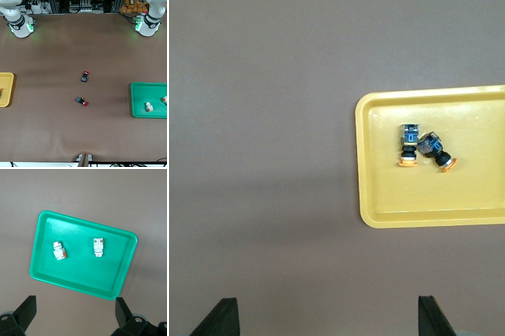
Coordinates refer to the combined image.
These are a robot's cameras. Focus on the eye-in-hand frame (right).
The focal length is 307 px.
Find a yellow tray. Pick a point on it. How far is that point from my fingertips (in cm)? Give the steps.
Where the fingertips would meet: pixel (328, 302), depth ≈ 16.4 cm
Yellow tray: pixel (489, 198), depth ≈ 62.0 cm
Ahead = object depth - fingertip depth = 62.0 - 16.4 = 45.6 cm
Right of the fingertips ≈ 29.7 cm
Down from the fingertips ≈ -4.5 cm
Straight-line distance = sqrt(ahead^2 + right^2 + down^2) = sqrt(45.6^2 + 29.7^2 + (-4.5)^2) = 54.6 cm
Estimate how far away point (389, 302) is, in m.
0.681
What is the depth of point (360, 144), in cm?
59.0
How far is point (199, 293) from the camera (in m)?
0.706
